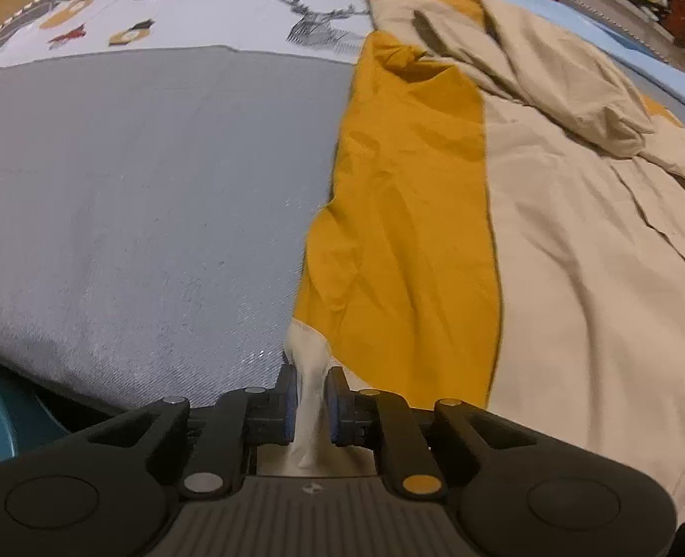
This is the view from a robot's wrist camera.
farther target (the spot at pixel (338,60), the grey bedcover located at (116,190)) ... spot at pixel (338,60)
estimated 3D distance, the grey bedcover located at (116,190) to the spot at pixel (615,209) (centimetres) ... 37.8
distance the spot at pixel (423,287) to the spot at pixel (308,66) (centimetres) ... 25.1
